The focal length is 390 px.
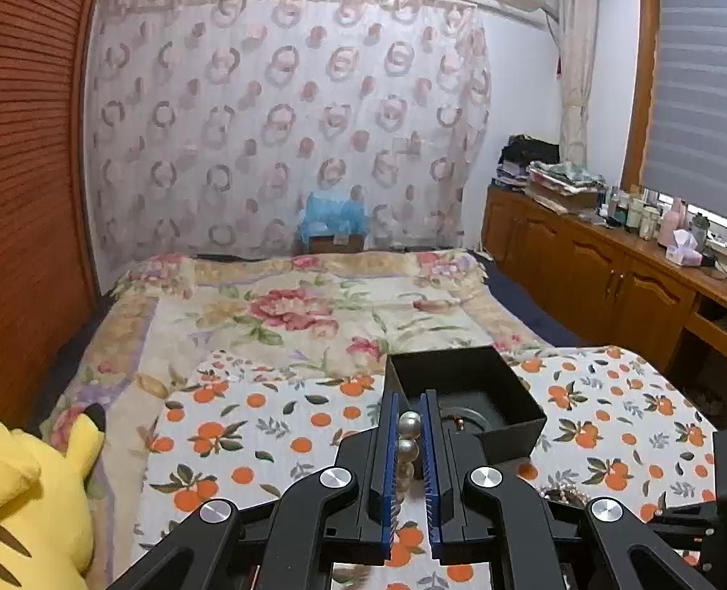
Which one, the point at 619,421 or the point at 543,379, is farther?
the point at 543,379

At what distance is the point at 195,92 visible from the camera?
1693mm

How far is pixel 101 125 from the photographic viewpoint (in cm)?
159.8

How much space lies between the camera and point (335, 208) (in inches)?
83.93

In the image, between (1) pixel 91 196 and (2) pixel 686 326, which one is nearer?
(2) pixel 686 326

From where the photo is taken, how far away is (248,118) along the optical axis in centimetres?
184.0

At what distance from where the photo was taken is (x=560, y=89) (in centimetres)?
206.9

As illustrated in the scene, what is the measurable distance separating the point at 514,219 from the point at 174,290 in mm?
1812

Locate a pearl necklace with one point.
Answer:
(409, 447)

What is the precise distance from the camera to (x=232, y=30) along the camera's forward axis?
1596mm

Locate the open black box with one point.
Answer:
(499,422)

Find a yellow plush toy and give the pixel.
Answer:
[20,532]

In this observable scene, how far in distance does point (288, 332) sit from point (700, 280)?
1.433m

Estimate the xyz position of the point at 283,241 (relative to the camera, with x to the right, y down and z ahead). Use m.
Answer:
(-0.461, -0.307, 2.181)

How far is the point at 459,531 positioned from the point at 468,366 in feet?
1.247

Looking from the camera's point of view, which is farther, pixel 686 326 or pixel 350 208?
pixel 350 208

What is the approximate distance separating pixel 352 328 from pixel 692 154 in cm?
180.3

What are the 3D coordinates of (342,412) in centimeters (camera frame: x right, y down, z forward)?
(-2.4, 12.5, 40.3)

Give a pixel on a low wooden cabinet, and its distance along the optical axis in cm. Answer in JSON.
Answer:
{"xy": [613, 268], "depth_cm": 141.8}

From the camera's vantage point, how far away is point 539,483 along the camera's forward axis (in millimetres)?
315

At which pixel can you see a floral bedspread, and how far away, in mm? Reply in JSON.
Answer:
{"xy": [310, 306], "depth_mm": 1221}

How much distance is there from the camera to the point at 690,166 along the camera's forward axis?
1315 mm
